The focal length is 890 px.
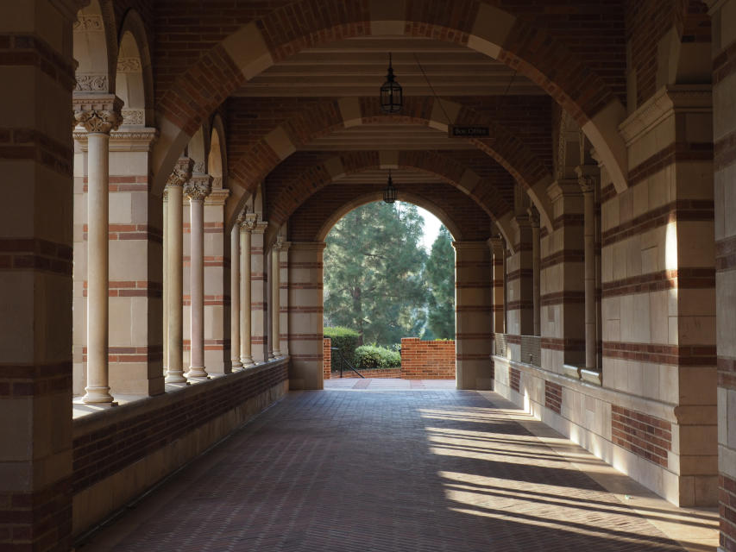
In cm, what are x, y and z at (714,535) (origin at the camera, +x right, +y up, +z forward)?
(233, -175, 602)

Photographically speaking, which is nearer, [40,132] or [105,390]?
[40,132]

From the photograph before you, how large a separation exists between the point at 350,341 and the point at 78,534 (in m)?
24.6

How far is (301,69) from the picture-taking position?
38.7 feet

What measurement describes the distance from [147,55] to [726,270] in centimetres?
592

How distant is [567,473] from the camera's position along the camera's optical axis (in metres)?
8.66

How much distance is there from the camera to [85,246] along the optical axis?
27.4 feet

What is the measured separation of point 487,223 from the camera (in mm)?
20212

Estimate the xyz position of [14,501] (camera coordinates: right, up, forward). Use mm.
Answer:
(-1784, -1138, 4498)

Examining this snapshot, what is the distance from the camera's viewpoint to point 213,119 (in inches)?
470

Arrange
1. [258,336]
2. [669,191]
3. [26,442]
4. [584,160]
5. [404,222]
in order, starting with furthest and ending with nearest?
1. [404,222]
2. [258,336]
3. [584,160]
4. [669,191]
5. [26,442]

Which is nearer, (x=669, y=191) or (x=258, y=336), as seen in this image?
(x=669, y=191)

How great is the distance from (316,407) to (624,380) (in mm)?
8168

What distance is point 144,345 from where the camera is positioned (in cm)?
836

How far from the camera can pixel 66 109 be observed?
5.07 metres

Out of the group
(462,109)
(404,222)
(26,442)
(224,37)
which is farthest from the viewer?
(404,222)

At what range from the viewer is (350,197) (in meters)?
20.2

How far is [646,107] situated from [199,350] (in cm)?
630

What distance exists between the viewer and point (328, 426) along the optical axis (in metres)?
12.7

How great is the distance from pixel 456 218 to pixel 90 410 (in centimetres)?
1432

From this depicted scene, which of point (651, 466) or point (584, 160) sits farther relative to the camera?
point (584, 160)

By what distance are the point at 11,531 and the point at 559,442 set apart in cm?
766

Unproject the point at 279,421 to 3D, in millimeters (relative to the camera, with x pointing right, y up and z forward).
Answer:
(-1331, -2199, 13503)
